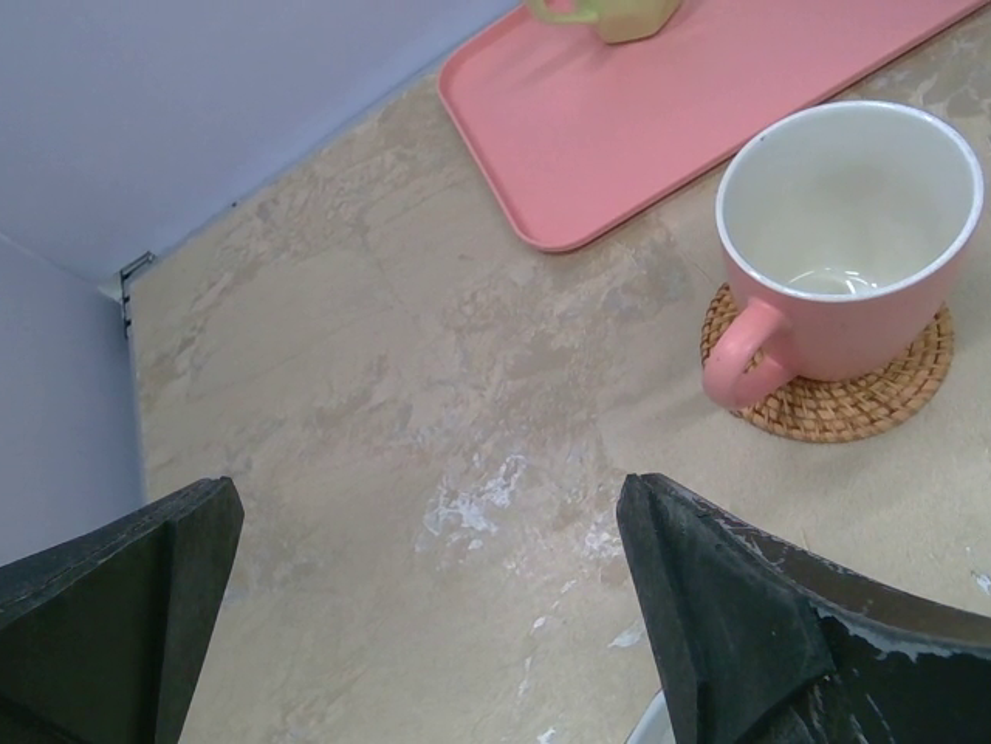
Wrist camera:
Query: sideways move needed to align with the pink tray at 595,123? Reply in plain English.
Result: It's 0.092 m to the right.
Query: How far to go forward till I'm level with the pink tray at 595,123? Reply in plain English.
Result: Looks like 0.331 m.
